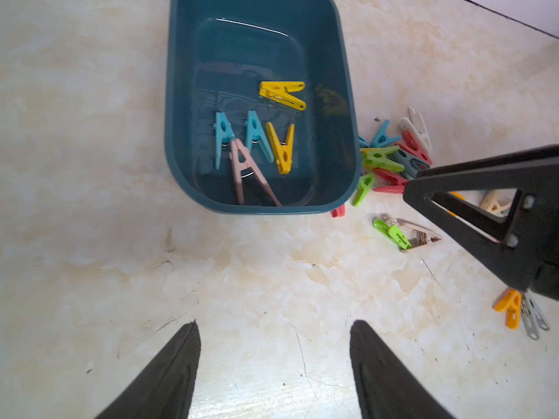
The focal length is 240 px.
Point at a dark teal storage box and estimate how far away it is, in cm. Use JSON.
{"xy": [239, 43], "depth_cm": 27.8}
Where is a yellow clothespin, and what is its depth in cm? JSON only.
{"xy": [274, 90], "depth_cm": 26.4}
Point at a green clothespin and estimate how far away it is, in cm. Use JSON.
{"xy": [390, 230], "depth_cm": 25.5}
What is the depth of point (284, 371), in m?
0.216
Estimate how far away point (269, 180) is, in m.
0.250
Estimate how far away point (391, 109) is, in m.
0.330
